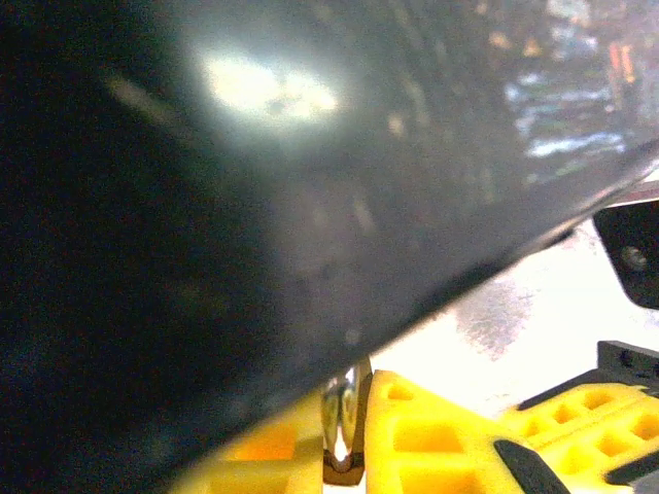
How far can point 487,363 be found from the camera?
0.18 meters

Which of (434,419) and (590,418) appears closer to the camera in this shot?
(434,419)

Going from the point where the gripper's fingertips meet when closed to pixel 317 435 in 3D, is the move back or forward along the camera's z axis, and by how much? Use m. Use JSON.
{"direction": "back", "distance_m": 0.028}

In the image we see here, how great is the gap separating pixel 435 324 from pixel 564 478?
0.208ft

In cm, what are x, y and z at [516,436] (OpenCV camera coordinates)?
(2.9, 3.0, 6.4)

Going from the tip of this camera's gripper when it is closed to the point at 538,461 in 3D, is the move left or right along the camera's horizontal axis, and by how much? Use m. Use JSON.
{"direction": "right", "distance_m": 0.028}

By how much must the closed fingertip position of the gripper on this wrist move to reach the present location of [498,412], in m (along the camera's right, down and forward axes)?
(0.072, 0.039, 0.087)

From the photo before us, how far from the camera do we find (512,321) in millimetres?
194

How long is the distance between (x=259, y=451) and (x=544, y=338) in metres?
0.19

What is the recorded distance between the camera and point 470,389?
167 millimetres

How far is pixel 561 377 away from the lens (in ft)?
0.73

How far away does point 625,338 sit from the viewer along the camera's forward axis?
0.30 m

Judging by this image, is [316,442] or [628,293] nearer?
[316,442]

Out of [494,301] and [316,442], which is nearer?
[316,442]

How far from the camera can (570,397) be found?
0.448 feet

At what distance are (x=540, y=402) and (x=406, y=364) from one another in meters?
0.05

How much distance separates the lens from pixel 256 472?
0.190 ft

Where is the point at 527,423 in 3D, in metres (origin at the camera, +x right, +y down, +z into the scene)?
(0.064, 0.058, 0.133)

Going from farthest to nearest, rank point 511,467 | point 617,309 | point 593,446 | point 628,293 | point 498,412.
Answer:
1. point 617,309
2. point 498,412
3. point 628,293
4. point 593,446
5. point 511,467

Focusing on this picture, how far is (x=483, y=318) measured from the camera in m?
0.18

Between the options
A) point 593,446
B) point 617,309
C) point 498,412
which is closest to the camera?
point 593,446

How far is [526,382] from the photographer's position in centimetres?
19.8

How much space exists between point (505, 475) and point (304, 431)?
3.1 cm

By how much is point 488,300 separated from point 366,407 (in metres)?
0.12

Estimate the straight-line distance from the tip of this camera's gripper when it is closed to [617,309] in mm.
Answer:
289

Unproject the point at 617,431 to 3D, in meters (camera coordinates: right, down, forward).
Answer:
(0.080, 0.052, 0.113)

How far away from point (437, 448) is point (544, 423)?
0.08m
